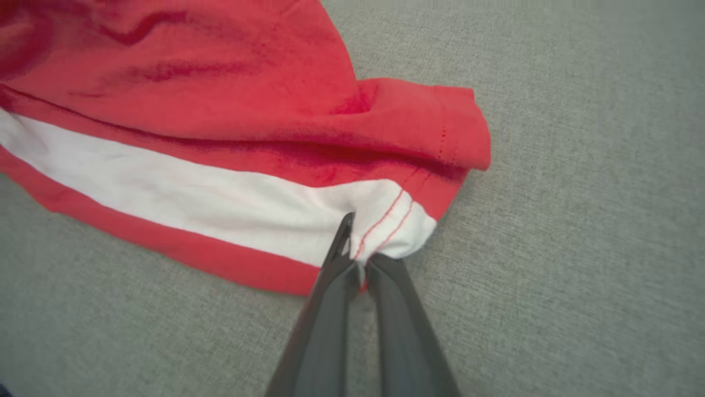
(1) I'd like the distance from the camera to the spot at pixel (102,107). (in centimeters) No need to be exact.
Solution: That's 14 centimeters.
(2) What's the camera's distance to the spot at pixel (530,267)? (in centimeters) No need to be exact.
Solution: That's 11 centimeters.
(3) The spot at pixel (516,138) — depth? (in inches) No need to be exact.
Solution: That's 5 inches.
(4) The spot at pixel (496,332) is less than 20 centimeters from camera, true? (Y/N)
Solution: Y
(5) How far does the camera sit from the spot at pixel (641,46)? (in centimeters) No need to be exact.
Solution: Estimated at 17 centimeters.
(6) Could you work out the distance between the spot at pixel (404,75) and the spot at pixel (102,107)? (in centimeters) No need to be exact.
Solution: ~17 centimeters
